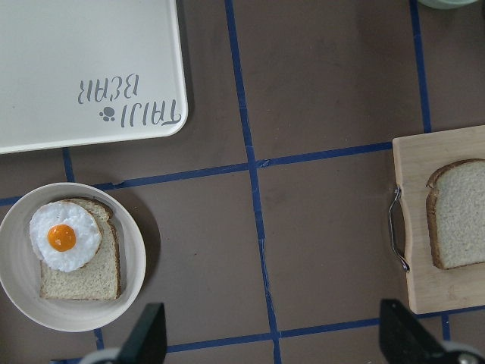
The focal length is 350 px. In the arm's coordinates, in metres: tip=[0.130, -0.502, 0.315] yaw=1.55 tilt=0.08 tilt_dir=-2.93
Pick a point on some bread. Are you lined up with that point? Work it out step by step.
Bread: at (455, 201)
Spot straight below the gripper: (257, 220)
Gap right in the image ≈ 0.253 m
Gap up in the image ≈ 0.023 m
Image right, in the arm's axes = (cos(yaw), sin(yaw)) = (cos(1.55), sin(1.55)) = (0.021, 1.000)
Image up, in the arm's axes = (-sin(yaw), cos(yaw)) = (-1.000, 0.021)
Move = gap right × image right + gap up × image up = 0.253 × (0.021, 1.000) + 0.023 × (-1.000, 0.021) = (-0.018, 0.253) m
Target = tip + move = (0.130, -0.502) + (-0.018, 0.253) = (0.112, -0.249) m
Distance to move = √((-0.018)² + 0.253²) = 0.254 m
Lined up (within 0.02 m)? 0.254 ≥ 0.02, so no
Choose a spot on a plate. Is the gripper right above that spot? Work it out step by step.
Plate: at (63, 315)
Spot straight below the gripper: (257, 220)
Gap right in the image ≈ -0.266 m
Gap up in the image ≈ -0.124 m
Image right, in the arm's axes = (cos(yaw), sin(yaw)) = (cos(1.55), sin(1.55)) = (0.021, 1.000)
Image up, in the arm's axes = (-sin(yaw), cos(yaw)) = (-1.000, 0.021)
Move = gap right × image right + gap up × image up = -0.266 × (0.021, 1.000) + (-0.124) × (-1.000, 0.021) = (0.118, -0.269) m
Target = tip + move = (0.130, -0.502) + (0.118, -0.269) = (0.248, -0.771) m
Distance to move = √(0.118² + (-0.269)²) = 0.294 m
Lined up (within 0.02 m)? 0.294 ≥ 0.02, so no
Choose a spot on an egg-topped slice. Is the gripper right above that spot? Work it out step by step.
Egg-topped slice: at (64, 230)
Spot straight below the gripper: (257, 220)
Gap right in the image ≈ -0.247 m
Gap up in the image ≈ -0.004 m
Image right, in the arm's axes = (cos(yaw), sin(yaw)) = (cos(1.55), sin(1.55)) = (0.021, 1.000)
Image up, in the arm's axes = (-sin(yaw), cos(yaw)) = (-1.000, 0.021)
Move = gap right × image right + gap up × image up = -0.247 × (0.021, 1.000) + (-0.004) × (-1.000, 0.021) = (-0.001, -0.247) m
Target = tip + move = (0.130, -0.502) + (-0.001, -0.247) = (0.129, -0.749) m
Distance to move = √((-0.001)² + (-0.247)²) = 0.247 m
Lined up (within 0.02 m)? 0.247 ≥ 0.02, so no
